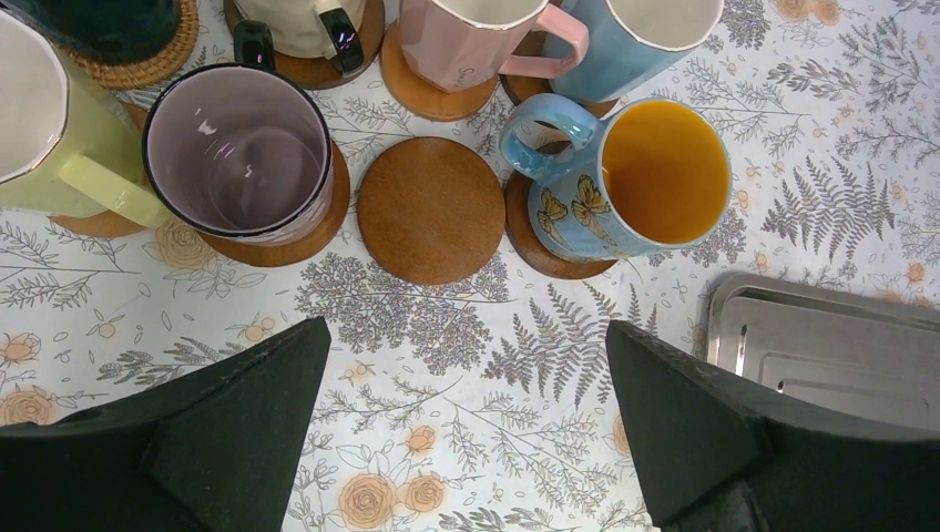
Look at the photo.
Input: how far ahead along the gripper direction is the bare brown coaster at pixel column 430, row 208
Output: 6.9 in
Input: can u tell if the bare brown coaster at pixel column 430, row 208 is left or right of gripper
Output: left
